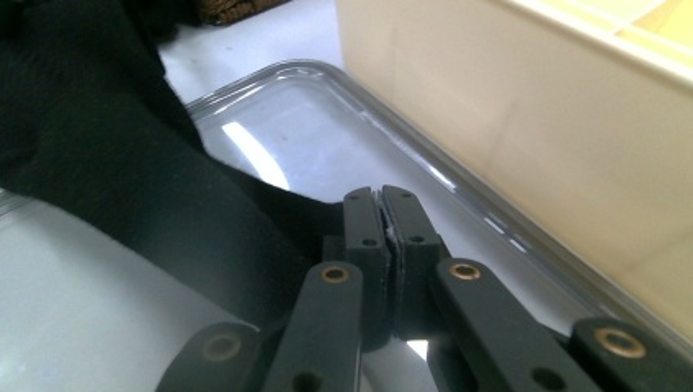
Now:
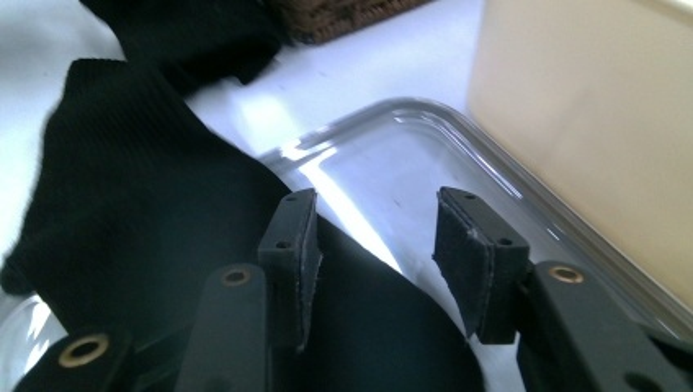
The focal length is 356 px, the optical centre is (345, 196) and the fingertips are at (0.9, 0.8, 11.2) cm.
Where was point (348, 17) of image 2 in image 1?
[250, 0]
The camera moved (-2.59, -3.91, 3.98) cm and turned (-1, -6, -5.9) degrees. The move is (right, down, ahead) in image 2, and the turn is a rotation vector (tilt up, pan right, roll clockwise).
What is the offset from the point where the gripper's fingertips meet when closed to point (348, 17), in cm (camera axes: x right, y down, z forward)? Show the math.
In image 1: (250, 0)
Lens distortion: small
Without the rotation = (250, 0) rotated by (1, 6, 5.9) degrees = (309, -11)
Parallax in x = 309 - 348 = -39 px
Pixels from centre = 309 - 345 = -36 px
Depth = (focal length · move right - pixels from centre · move ahead) / parallax = (356 · (-2.59) - (-36) · 3.98) / (-39) = (-922.04 - (-143.28)) / (-39) = -778.76 / (-39) = 20.0 cm
Right of the camera = (x - centre x) · depth / focal length = (348 - 345) · 20.0 / 356 = 0.2 cm
Down from the camera = (y - centre y) · depth / focal length = (17 - 196) · 20.0 / 356 = -10.1 cm
Offset = (right, down, depth) - fingertips = (0.2, -10.1, 20.0) - (0.9, 0.8, 11.2) = (-0.7, -10.9, 8.8) cm
Would closing now pinch that exact spot? no
